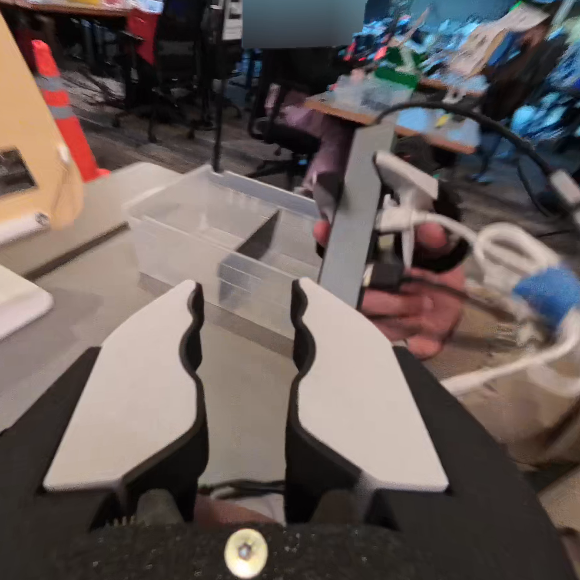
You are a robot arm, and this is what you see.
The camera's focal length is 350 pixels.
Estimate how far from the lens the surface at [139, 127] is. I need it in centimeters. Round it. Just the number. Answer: 302
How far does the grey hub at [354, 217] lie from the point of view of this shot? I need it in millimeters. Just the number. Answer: 224
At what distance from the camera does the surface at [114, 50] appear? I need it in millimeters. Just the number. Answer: 3950
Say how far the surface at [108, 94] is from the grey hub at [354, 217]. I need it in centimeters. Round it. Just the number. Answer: 414
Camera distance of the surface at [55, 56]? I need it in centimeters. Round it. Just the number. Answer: 442
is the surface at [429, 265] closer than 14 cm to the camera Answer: No.
